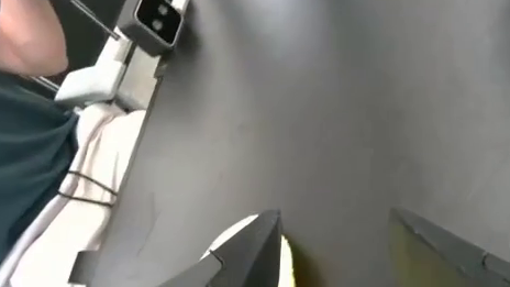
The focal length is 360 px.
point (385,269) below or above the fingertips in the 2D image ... below
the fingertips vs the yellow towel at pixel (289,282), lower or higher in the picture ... higher
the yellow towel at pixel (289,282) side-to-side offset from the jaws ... 15 millimetres to the left
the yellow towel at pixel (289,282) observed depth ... 168 millimetres
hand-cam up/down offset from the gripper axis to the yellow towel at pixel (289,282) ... 57 millimetres down
